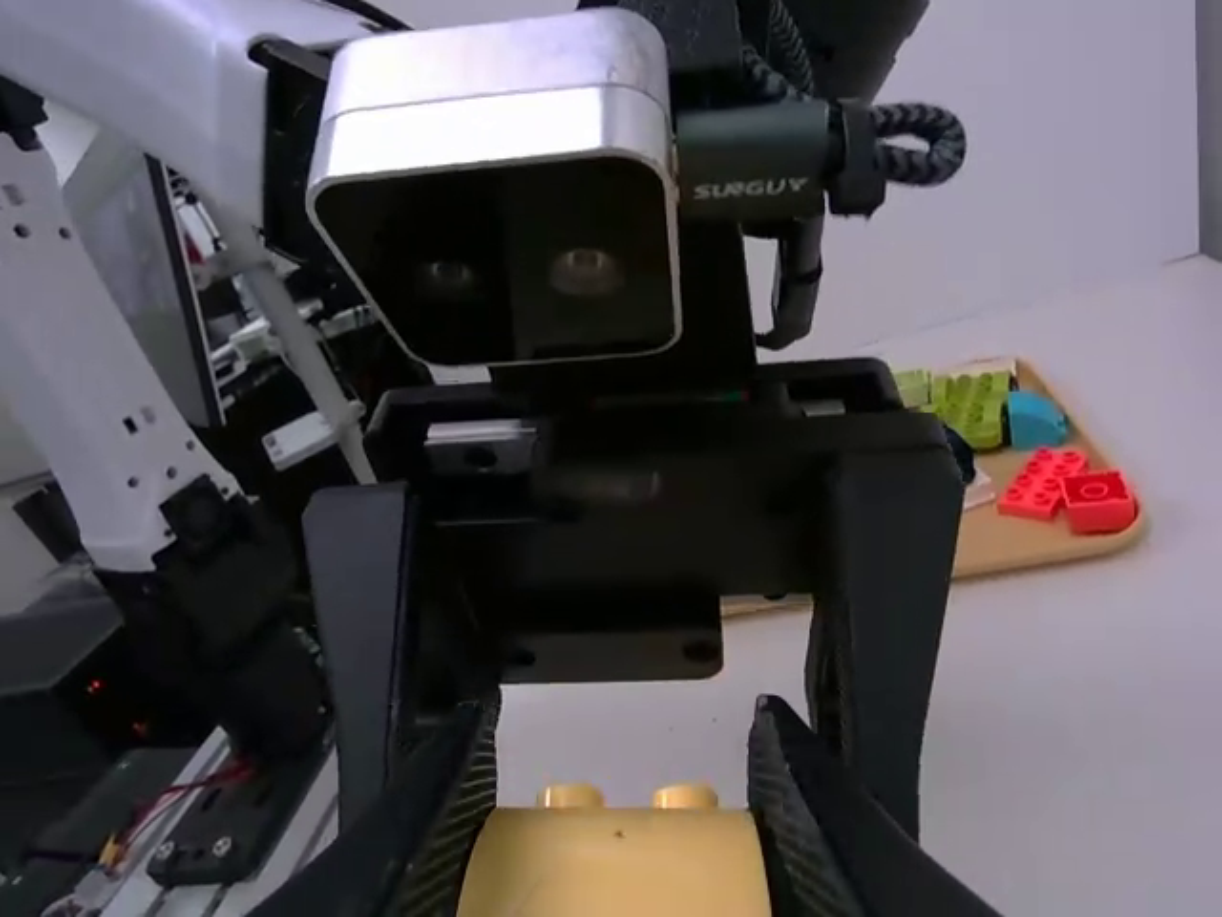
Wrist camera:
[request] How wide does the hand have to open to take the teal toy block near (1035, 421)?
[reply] 1.5 in
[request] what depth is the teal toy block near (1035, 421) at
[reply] 20.0 in
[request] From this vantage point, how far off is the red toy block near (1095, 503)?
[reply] 16.5 in
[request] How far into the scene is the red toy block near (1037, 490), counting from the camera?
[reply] 18.3 in
